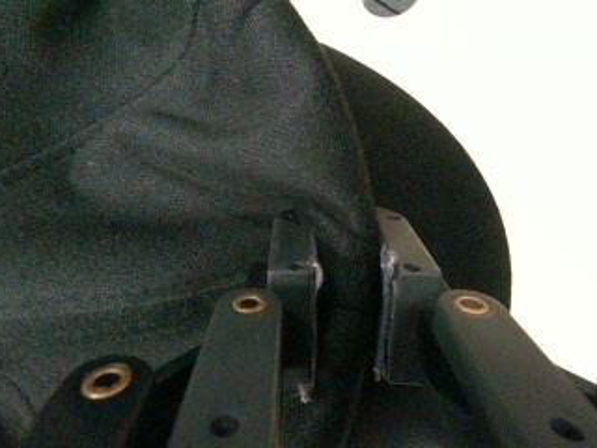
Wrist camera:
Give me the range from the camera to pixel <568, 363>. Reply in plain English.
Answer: Measured from the camera, pixel <568, 363> is 27.6 cm away.
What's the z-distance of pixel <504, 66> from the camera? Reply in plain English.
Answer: The image puts pixel <504, 66> at a depth of 29.8 cm.
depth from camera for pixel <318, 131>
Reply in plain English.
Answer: The distance between the lens and pixel <318, 131> is 11.2 cm.
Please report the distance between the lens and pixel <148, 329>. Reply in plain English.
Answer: In camera coordinates, pixel <148, 329> has a depth of 14.4 cm.
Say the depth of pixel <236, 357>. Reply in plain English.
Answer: Judging by eye, pixel <236, 357> is 6.3 cm from the camera.
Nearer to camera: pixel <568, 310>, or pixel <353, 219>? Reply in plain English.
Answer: Pixel <568, 310> and pixel <353, 219> differ in depth, and the closer of them is pixel <353, 219>.
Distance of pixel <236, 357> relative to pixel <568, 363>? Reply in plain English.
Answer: The estimated distance from pixel <236, 357> to pixel <568, 363> is 29.7 cm.
